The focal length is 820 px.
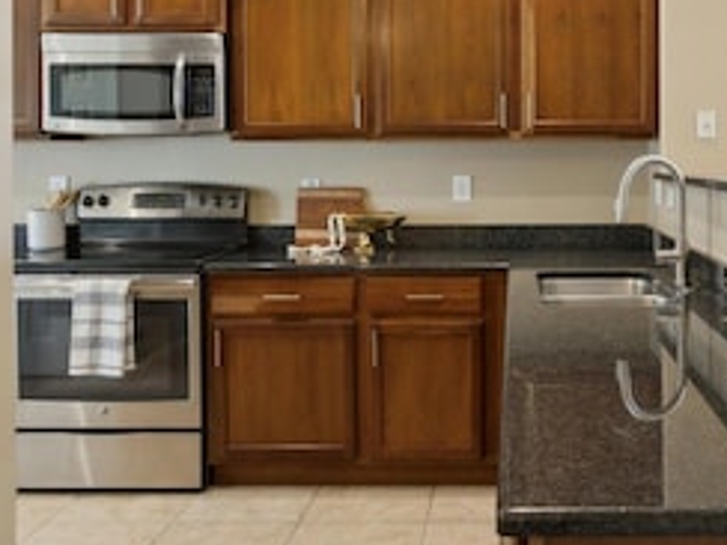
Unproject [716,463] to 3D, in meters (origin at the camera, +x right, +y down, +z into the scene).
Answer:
(0.54, 0.29, 1.24)

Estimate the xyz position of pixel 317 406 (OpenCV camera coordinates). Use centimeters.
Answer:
(-15, 52, 356)

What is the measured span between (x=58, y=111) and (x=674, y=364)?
297cm

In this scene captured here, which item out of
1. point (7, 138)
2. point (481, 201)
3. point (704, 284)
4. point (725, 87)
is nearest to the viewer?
point (7, 138)

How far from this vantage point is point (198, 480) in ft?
11.9

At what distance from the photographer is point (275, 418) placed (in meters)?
3.59

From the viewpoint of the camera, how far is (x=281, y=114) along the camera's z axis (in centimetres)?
372

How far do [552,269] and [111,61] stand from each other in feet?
6.90

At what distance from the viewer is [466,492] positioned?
350 centimetres

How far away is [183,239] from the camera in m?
4.12

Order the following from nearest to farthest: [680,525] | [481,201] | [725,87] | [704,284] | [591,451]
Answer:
1. [680,525]
2. [591,451]
3. [704,284]
4. [725,87]
5. [481,201]

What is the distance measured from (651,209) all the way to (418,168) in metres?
1.13

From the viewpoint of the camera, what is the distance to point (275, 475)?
3647 millimetres

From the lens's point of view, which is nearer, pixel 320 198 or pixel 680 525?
pixel 680 525

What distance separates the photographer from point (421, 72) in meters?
3.58

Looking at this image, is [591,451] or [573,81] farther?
[573,81]

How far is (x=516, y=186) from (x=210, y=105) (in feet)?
4.76

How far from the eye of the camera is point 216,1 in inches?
142

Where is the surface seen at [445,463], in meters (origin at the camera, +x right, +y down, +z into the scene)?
(0.37, 0.76, 3.52)

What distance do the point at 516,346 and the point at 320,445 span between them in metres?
1.74

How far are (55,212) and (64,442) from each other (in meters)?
1.04

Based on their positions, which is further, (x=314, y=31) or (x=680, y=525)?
(x=314, y=31)

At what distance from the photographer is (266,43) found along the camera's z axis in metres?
3.67
